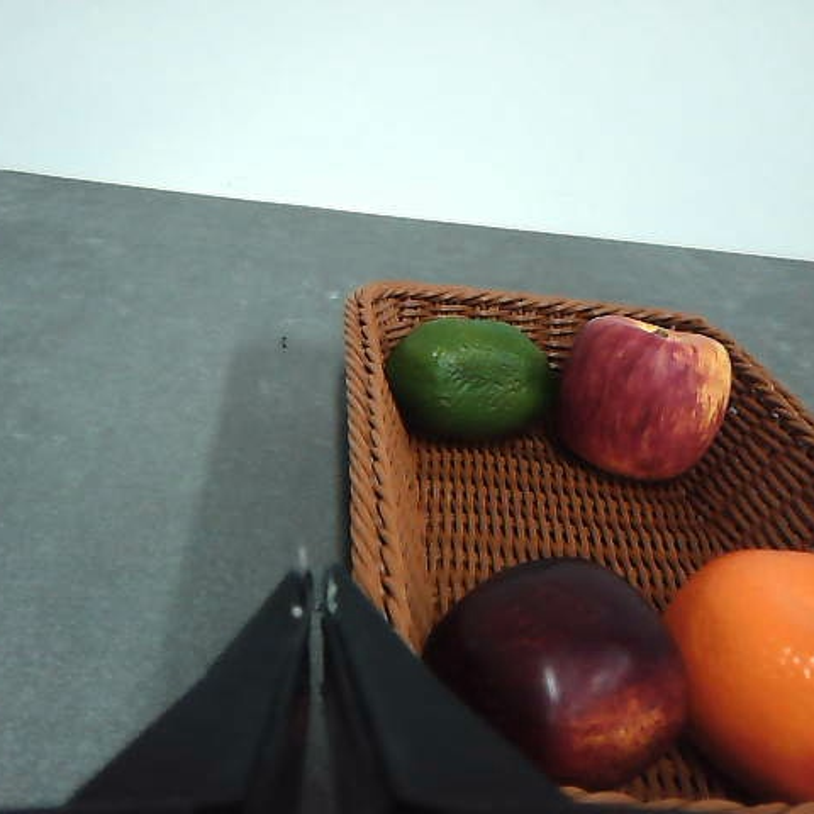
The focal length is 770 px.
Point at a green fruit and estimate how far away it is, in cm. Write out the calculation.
Location: (470, 377)
Edge pixels: (469, 317), (469, 443)
Span in pixels = 443 - 317 = 126 px
Actual span ≈ 6.0 cm
Depth = focal length * actual span / span in pixels = 770 * 6.0 / 126 = 36.7 cm
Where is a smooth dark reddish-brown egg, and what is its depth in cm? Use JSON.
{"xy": [557, 670], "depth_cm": 19.4}
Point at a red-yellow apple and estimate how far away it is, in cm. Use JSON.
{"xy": [643, 394], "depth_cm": 32.9}
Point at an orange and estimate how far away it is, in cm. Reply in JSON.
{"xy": [769, 662], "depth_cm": 20.8}
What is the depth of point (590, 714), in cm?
19.0
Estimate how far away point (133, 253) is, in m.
0.58
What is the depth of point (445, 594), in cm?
28.6
